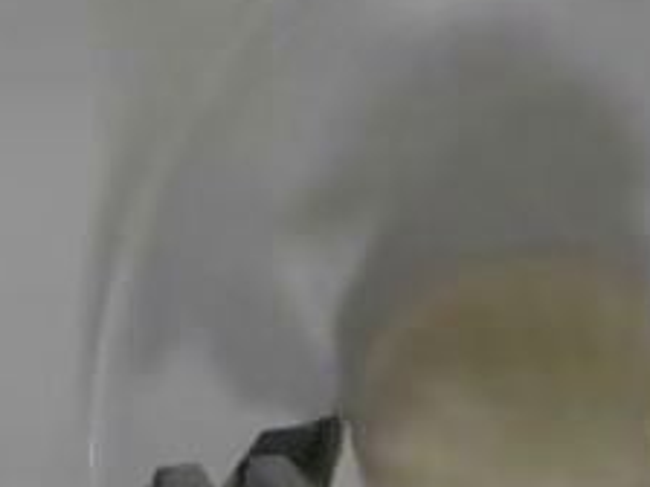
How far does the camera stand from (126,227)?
25.0 centimetres

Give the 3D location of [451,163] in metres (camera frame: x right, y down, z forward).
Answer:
(0.032, -0.020, 0.238)

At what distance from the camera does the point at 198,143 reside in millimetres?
223

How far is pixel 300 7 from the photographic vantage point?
0.221 meters

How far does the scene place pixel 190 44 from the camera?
0.815 feet

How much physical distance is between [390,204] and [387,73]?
3.2 cm

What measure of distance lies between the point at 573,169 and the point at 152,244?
0.341 ft

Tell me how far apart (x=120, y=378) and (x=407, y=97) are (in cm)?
9.3

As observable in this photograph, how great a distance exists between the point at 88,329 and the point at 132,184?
38mm

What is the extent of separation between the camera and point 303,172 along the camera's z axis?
0.758ft

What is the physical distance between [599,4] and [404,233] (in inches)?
2.94

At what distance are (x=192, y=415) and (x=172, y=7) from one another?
101 mm

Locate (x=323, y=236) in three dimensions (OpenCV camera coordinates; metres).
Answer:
(0.001, -0.002, 0.235)

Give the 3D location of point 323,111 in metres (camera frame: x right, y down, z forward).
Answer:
(0.000, -0.031, 0.229)

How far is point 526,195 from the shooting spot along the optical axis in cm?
24.0

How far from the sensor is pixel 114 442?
0.230m

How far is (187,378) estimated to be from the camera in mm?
232

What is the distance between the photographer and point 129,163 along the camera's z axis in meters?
0.250
